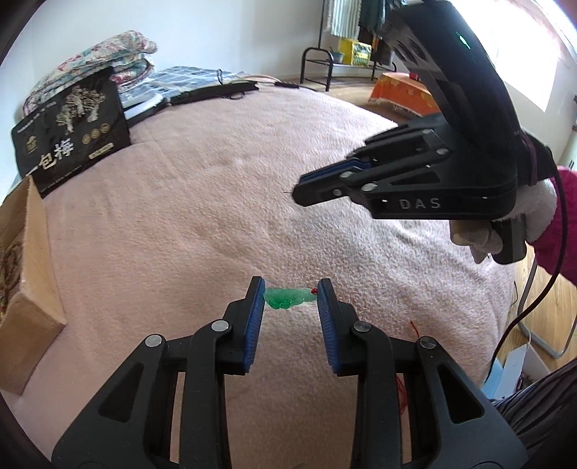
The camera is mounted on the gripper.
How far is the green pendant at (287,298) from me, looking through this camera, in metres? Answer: 0.121 metres
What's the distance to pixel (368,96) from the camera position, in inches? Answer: 67.5 inches
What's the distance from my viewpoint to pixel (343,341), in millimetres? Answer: 72 millimetres
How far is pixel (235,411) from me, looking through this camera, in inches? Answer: 3.8 inches
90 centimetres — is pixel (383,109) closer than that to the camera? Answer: No
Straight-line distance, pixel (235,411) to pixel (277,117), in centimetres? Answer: 39.1 centimetres
